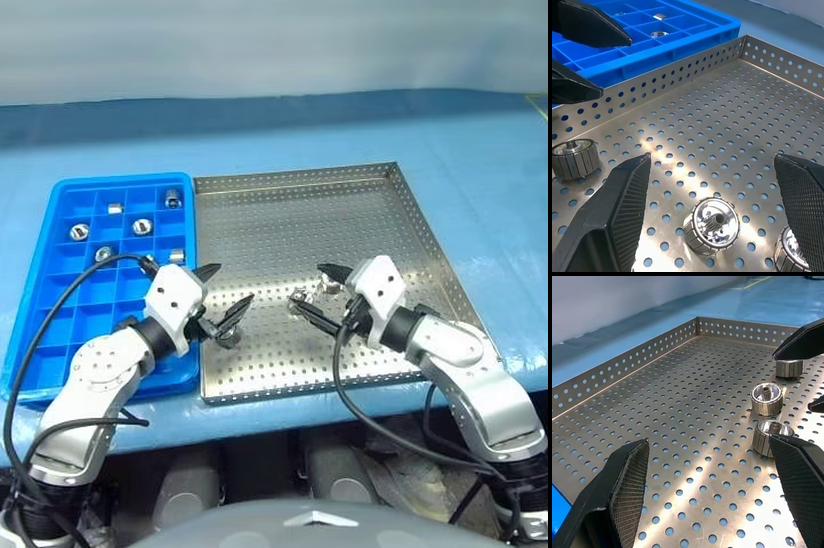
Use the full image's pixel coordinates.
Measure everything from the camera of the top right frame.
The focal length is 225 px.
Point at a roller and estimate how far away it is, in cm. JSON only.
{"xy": [711, 225], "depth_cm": 16.1}
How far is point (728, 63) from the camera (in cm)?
39.5
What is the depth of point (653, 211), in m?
0.193
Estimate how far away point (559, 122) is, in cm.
22.4
